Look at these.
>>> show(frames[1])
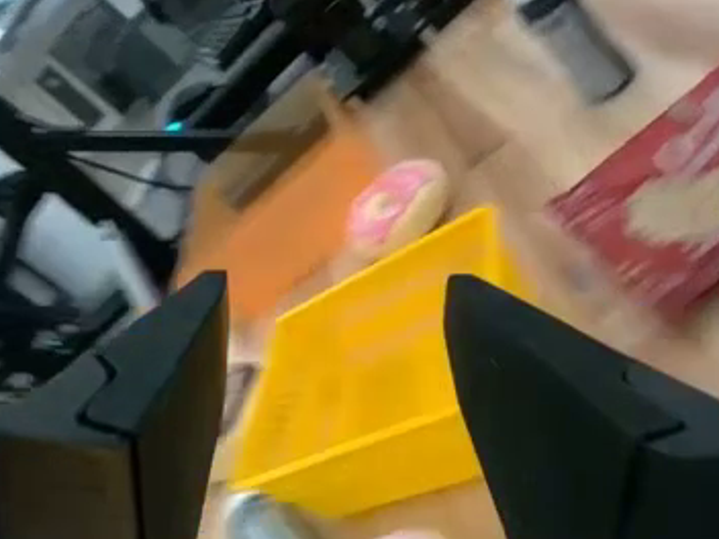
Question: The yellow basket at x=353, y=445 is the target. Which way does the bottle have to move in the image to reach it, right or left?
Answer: Left.

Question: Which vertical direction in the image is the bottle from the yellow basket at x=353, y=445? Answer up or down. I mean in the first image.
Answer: Up.

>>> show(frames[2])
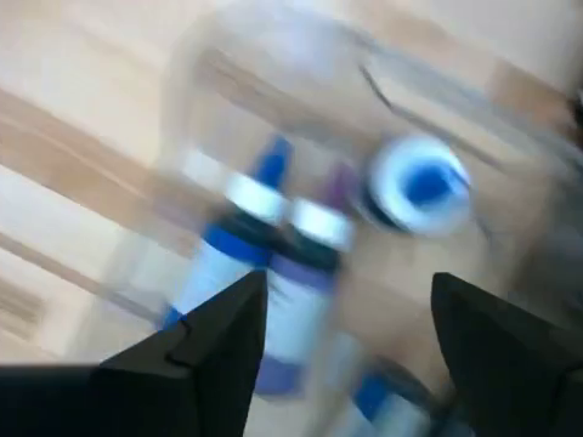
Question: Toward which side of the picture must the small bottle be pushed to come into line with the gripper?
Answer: Right.

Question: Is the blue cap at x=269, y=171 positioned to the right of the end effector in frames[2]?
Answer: No.

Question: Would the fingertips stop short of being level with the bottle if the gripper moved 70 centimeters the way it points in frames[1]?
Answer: No.

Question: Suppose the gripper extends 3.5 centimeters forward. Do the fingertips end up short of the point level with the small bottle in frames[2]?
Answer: Yes.

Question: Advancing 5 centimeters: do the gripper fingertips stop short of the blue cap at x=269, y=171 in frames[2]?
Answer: Yes.

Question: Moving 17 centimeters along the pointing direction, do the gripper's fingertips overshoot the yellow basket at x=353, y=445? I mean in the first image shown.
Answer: Yes.

